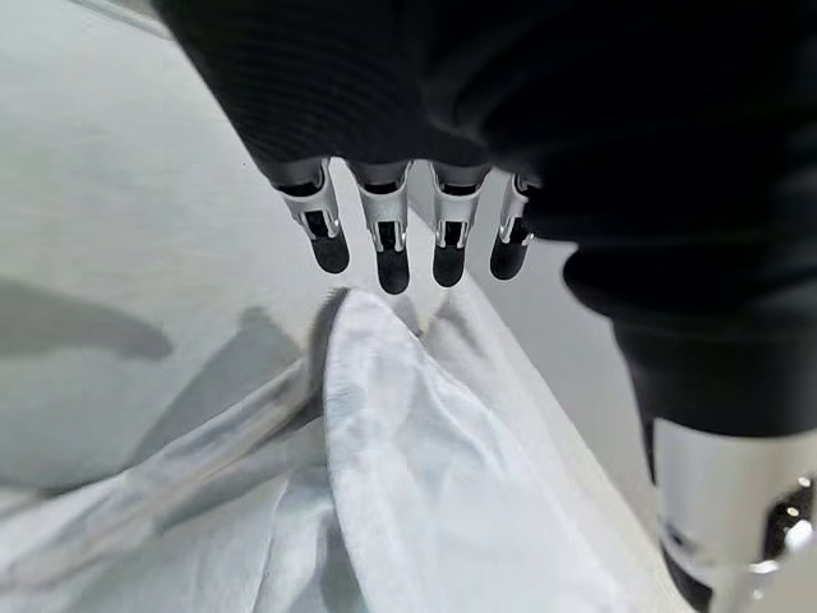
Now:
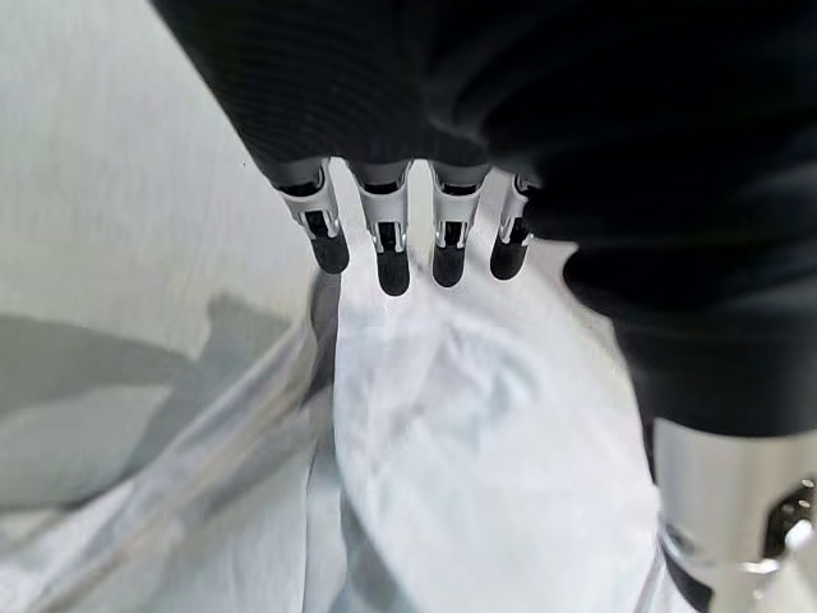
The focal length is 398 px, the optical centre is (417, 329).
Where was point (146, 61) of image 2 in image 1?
hidden
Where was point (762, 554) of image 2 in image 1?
on the gripper
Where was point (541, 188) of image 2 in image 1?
on the gripper
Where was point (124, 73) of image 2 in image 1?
hidden
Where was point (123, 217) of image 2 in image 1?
[193, 238]
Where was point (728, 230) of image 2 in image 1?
on the gripper
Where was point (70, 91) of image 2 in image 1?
[181, 124]
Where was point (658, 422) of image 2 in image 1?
on the gripper
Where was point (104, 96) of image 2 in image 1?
[207, 134]
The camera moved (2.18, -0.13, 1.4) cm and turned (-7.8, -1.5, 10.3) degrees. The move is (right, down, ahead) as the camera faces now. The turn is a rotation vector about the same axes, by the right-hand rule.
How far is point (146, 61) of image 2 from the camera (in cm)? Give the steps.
Match in image 1: hidden, so can't triangulate
Depth: about 19.1 cm
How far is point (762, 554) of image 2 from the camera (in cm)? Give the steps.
Match in image 1: it moves with the camera, so can't triangulate
Depth: about 6.4 cm
